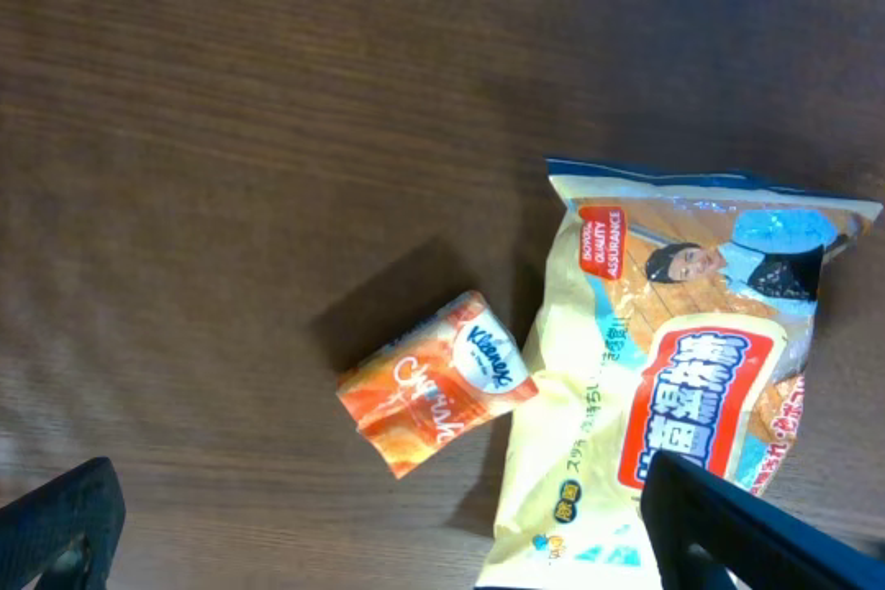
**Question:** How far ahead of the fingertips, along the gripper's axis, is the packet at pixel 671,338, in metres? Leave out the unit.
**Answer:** 0.117

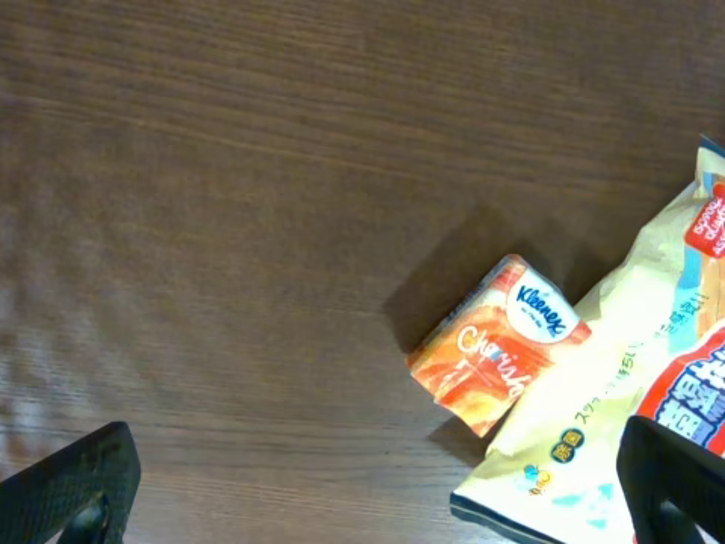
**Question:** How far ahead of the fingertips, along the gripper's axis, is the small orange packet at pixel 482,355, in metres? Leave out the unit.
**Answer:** 0.116

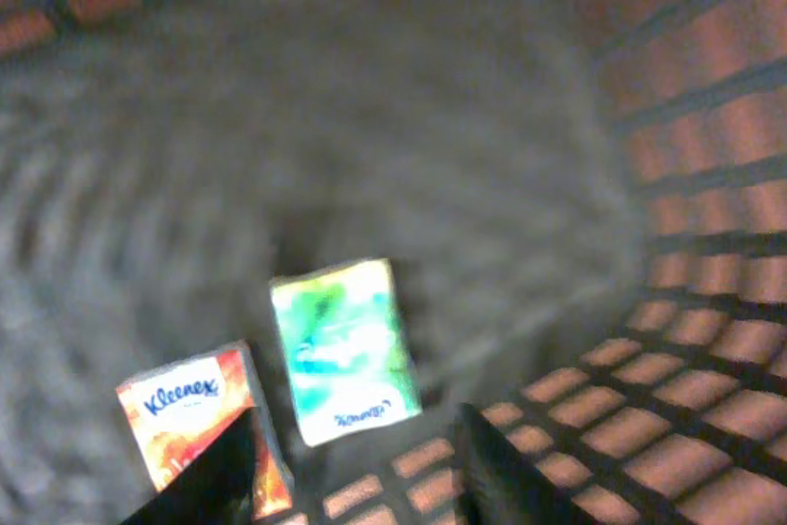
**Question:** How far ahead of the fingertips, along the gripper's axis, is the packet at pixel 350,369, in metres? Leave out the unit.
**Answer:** 0.105

